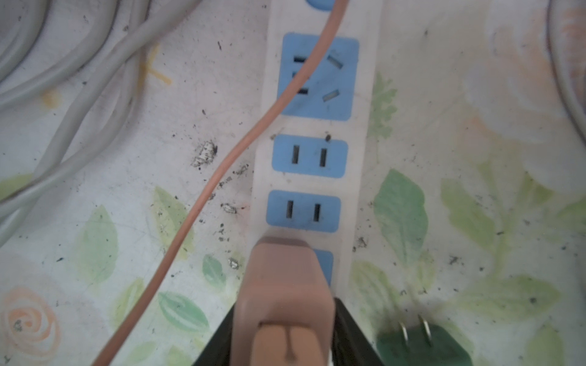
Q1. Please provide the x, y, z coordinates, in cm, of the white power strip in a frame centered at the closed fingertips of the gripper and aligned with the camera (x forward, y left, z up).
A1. (-0.1, -3.3, 7.6)

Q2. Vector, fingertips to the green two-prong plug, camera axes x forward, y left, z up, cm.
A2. (1.6, -7.4, -2.8)

